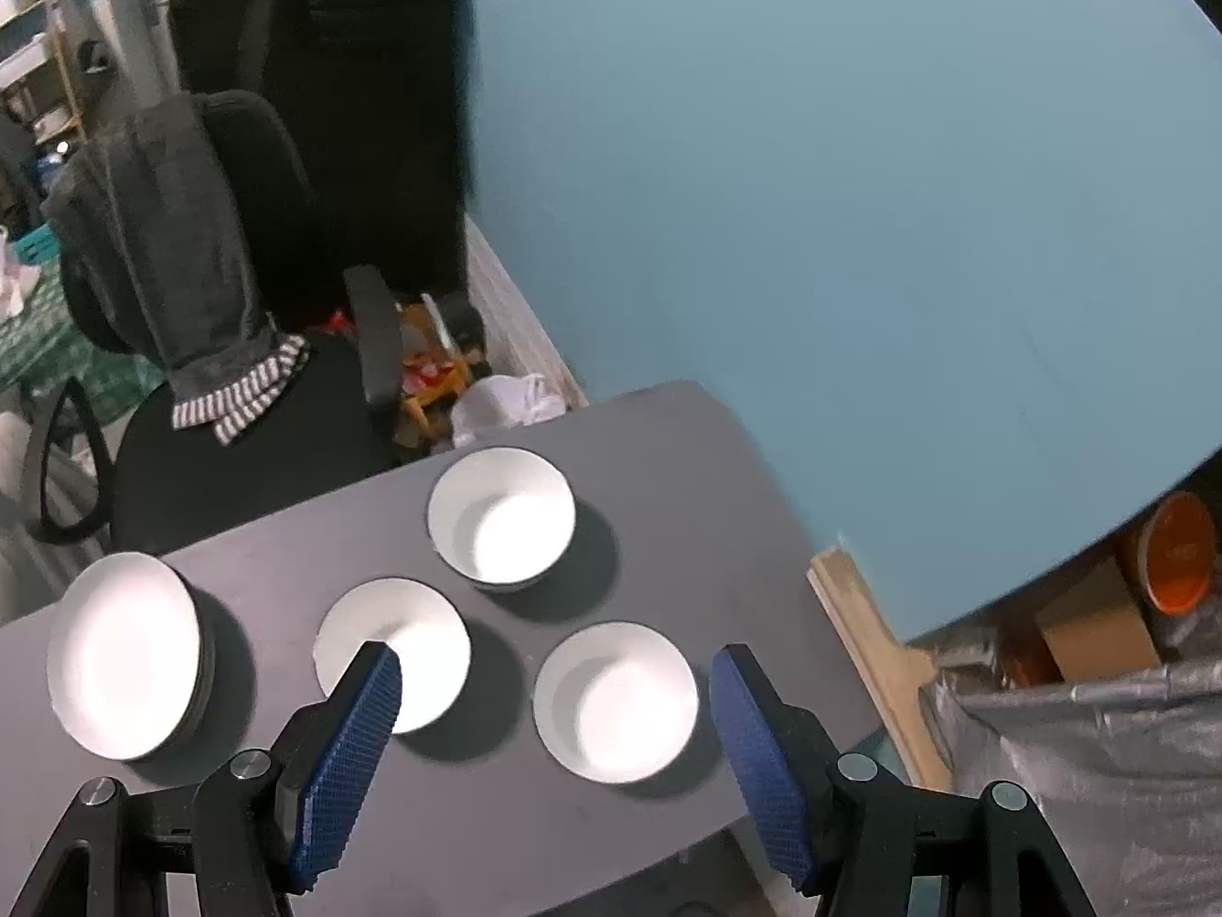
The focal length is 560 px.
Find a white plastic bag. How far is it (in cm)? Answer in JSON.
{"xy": [496, 404], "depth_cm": 90.6}
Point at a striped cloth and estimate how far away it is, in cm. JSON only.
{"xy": [237, 404], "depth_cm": 74.1}
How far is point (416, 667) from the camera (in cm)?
39.7
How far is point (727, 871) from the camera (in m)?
0.90
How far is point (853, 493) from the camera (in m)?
0.40
